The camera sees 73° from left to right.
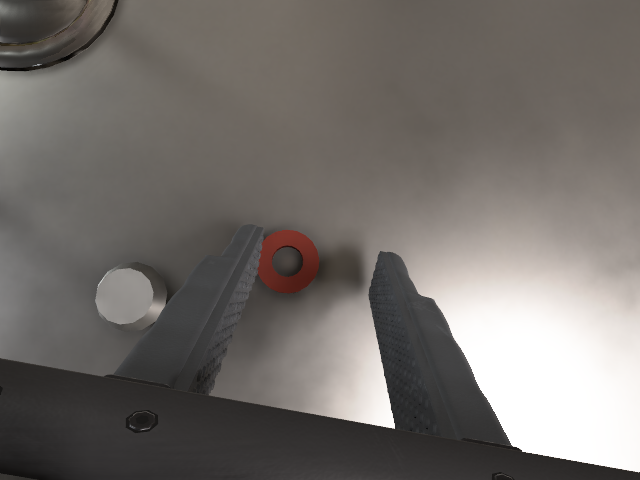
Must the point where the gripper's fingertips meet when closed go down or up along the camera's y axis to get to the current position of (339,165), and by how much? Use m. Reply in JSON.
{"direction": "up", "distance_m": 0.051}

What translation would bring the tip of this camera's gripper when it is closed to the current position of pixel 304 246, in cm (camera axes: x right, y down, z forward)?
(-0.7, -0.7, 1.5)

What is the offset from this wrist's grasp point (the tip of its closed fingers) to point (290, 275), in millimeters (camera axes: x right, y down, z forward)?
(-14, 8, 19)

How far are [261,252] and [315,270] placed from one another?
0.029 m

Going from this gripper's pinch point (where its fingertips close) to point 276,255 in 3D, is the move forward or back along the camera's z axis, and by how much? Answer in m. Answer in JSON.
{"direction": "forward", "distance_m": 0.020}

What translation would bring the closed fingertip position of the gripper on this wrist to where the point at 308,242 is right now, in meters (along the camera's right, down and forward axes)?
(-0.005, -0.009, 0.016)

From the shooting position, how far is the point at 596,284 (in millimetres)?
240

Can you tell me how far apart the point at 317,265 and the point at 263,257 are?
28mm

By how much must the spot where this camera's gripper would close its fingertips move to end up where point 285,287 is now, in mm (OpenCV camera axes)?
(-16, 13, 11)

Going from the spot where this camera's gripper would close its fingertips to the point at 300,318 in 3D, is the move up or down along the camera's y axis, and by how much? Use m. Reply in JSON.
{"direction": "down", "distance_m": 0.030}

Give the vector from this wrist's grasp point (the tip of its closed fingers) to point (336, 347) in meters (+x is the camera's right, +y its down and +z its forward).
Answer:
(0.010, 0.045, 0.016)

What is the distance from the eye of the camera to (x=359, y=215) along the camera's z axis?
0.235 metres

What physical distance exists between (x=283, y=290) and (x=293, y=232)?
30 mm

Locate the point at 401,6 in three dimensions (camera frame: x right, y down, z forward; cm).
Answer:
(4.8, -13.7, 25.6)

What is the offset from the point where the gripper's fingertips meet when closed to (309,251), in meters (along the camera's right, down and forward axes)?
(-0.004, -0.005, 0.015)

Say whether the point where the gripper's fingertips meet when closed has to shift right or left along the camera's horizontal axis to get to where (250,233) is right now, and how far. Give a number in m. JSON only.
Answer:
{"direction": "left", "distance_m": 0.029}

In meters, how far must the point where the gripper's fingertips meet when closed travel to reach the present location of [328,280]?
0.024

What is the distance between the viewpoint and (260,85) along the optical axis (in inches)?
9.52

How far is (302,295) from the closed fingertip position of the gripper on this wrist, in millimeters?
27

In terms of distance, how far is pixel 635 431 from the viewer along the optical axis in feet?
0.753
